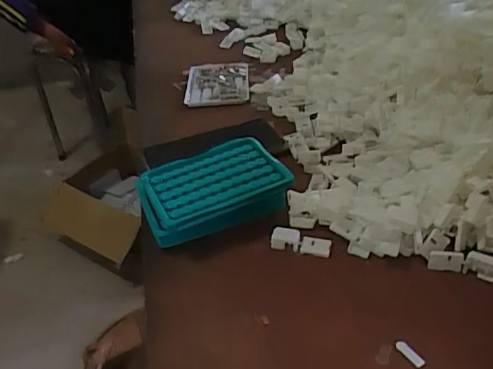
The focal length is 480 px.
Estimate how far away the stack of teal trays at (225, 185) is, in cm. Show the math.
Edges: (144, 217), (286, 166)
True size ≈ 15.6 cm
Size in the image = √((286 − 144)² + (217 − 166)²) = 151 px
Depth = focal length × true size ÷ size in the image = 480 × 15.6 ÷ 151 = 49.6 cm
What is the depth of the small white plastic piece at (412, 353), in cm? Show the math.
Edges: (396, 341), (423, 366)
True size ≈ 2.7 cm
Size in the image = √((423 − 396)² + (366 − 341)²) = 37 px
Depth = focal length × true size ÷ size in the image = 480 × 2.7 ÷ 37 = 35.0 cm
